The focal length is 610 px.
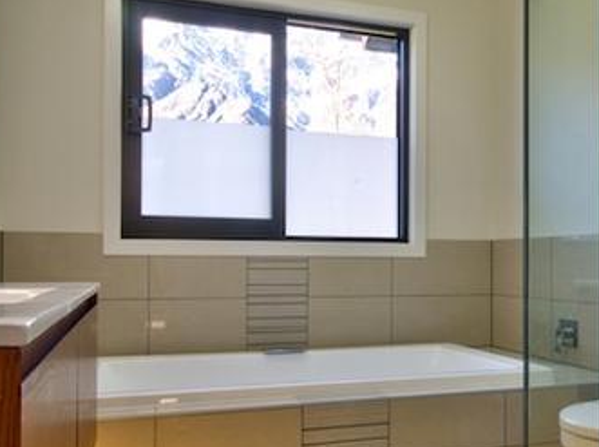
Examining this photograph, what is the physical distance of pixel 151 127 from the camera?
282 cm

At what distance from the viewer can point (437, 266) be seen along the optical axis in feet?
10.1

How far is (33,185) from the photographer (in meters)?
2.64

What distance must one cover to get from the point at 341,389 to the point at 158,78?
168cm

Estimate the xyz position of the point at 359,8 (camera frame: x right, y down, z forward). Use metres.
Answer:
(0.30, -1.05, 3.04)

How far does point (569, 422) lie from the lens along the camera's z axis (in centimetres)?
156

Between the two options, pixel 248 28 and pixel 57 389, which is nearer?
pixel 57 389

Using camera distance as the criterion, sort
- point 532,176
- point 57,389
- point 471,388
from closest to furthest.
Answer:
point 57,389 < point 532,176 < point 471,388

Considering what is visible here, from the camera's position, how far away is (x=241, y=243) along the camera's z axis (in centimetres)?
284

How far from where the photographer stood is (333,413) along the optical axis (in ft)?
6.44

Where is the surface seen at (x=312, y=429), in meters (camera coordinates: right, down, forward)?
(0.04, 0.66, 1.94)

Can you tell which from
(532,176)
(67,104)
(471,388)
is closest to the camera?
(532,176)

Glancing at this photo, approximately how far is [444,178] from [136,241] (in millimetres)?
1553

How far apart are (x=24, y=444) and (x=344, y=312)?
234 cm

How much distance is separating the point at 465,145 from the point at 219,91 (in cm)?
129

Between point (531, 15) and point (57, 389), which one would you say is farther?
point (531, 15)

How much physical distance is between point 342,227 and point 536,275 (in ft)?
5.20

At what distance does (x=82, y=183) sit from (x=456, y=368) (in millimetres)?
1853

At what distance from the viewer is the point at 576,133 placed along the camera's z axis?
155cm

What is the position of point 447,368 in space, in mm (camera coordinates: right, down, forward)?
(710, 692, 2839)

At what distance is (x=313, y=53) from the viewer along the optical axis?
310 centimetres

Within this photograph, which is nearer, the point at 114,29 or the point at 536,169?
the point at 536,169

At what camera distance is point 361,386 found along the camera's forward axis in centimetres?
201
